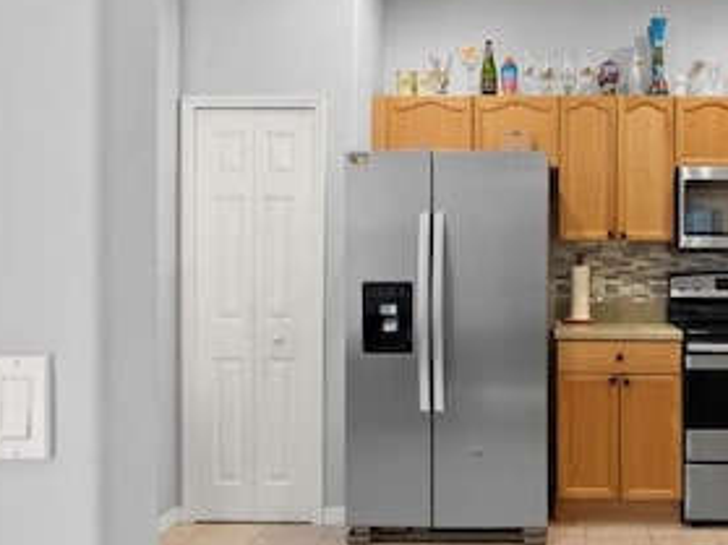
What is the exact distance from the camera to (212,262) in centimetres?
472

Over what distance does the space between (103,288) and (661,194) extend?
401cm

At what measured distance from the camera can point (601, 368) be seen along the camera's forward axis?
4.42 meters

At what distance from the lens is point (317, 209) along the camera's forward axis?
4617 mm

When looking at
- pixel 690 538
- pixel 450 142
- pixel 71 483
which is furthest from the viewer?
pixel 450 142

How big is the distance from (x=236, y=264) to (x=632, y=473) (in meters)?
2.22

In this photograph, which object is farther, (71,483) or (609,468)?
(609,468)

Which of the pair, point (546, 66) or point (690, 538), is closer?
point (690, 538)

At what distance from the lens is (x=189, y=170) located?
4737 millimetres

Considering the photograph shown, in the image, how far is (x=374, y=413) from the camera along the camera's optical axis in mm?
4262

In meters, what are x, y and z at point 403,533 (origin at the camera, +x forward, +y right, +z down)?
(4.32, 0.20, 1.22)

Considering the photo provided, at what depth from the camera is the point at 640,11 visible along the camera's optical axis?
4.95 m

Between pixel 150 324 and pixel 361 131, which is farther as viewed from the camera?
pixel 361 131

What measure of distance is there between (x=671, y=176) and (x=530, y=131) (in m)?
0.79

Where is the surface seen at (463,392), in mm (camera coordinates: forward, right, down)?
(4192, 463, 553)

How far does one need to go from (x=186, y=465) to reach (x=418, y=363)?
1355mm

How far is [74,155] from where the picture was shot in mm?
1136

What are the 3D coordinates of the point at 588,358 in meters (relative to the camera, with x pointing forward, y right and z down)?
(4.43, 1.12, 0.43)

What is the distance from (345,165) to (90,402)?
3.40 m

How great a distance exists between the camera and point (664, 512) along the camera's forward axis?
172 inches

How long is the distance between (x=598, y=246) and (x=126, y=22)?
415cm

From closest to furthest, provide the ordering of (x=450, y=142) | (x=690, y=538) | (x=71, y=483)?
(x=71, y=483) < (x=690, y=538) < (x=450, y=142)

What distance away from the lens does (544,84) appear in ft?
16.3
